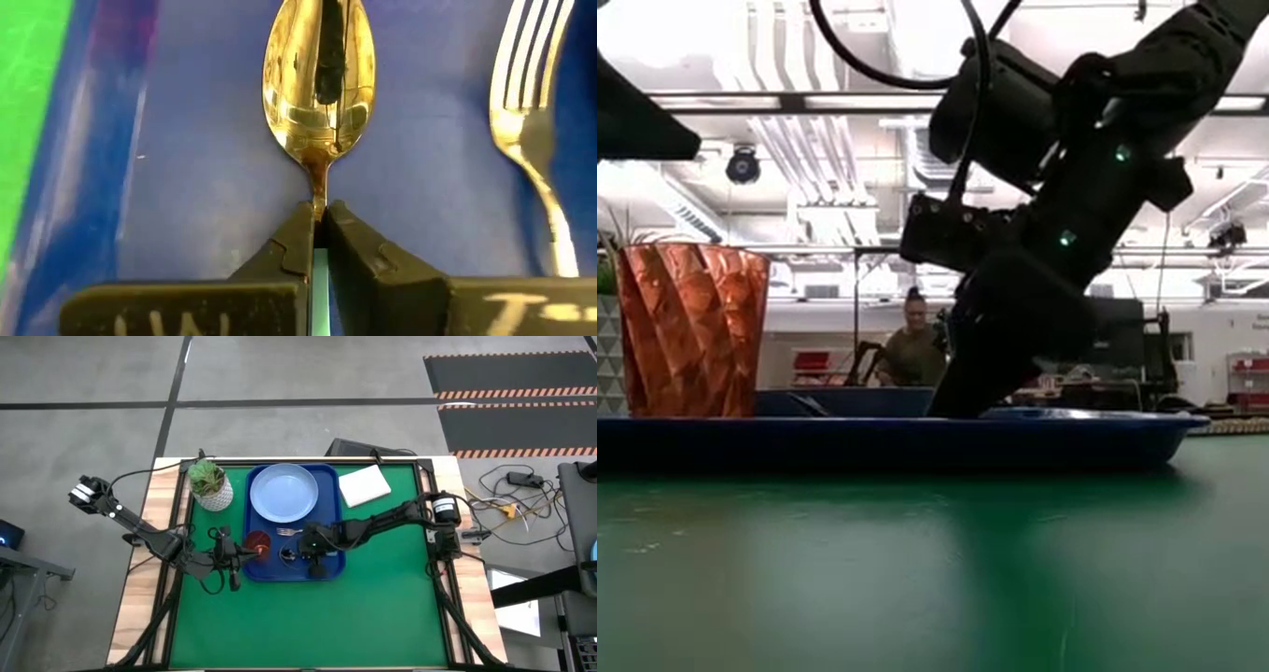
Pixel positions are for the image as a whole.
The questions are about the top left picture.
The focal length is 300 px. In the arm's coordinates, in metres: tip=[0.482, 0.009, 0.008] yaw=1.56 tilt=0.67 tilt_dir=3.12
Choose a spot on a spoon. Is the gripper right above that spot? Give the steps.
Spoon: at (320, 76)
Spot straight below the gripper: (325, 220)
Gap right in the picture ≈ -0.003 m
Gap up in the picture ≈ 0.048 m
Picture right, in the arm's axes = (cos(yaw), sin(yaw)) = (cos(1.56), sin(1.56)) = (0.011, 1.000)
Picture up, in the arm's axes = (-sin(yaw), cos(yaw)) = (-1.000, 0.011)
Move = gap right × picture right + gap up × picture up = -0.003 × (0.011, 1.000) + 0.048 × (-1.000, 0.011) = (-0.048, -0.002) m
Target = tip + move = (0.482, 0.009) + (-0.048, -0.002) = (0.434, 0.007) m
Distance to move = √((-0.048)² + (-0.002)²) = 0.048 m
Lined up (within 0.02 m)? 0.048 ≥ 0.02, so no
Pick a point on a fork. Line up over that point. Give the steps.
Fork: at (532, 103)
Spot straight below the gripper: (325, 220)
Gap right in the picture ≈ 0.085 m
Gap up in the picture ≈ 0.046 m
Picture right, in the arm's axes = (cos(yaw), sin(yaw)) = (cos(1.56), sin(1.56)) = (0.011, 1.000)
Picture up, in the arm's axes = (-sin(yaw), cos(yaw)) = (-1.000, 0.011)
Move = gap right × picture right + gap up × picture up = 0.085 × (0.011, 1.000) + 0.046 × (-1.000, 0.011) = (-0.045, 0.086) m
Target = tip + move = (0.482, 0.009) + (-0.045, 0.086) = (0.437, 0.095) m
Distance to move = √((-0.045)² + 0.086²) = 0.097 m
Lined up to begin with (within 0.02 m)? 0.097 ≥ 0.02, so no
